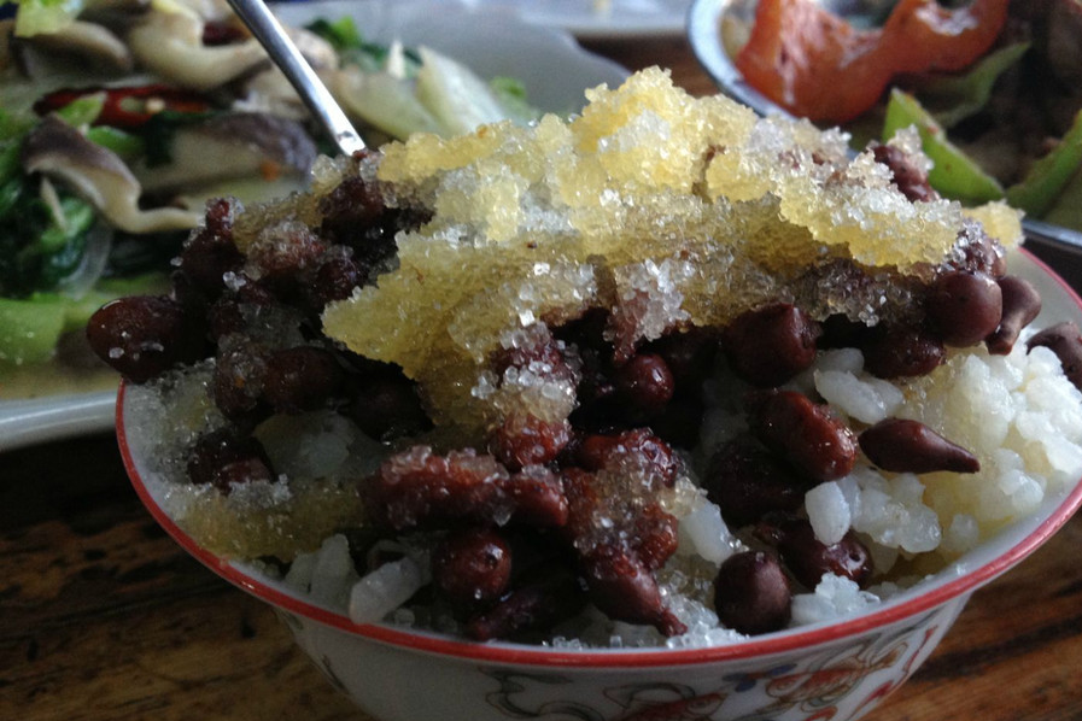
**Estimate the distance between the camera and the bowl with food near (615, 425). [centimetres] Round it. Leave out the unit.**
17

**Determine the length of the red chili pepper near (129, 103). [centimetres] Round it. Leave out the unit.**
4

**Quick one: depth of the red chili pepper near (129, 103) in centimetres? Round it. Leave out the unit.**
31

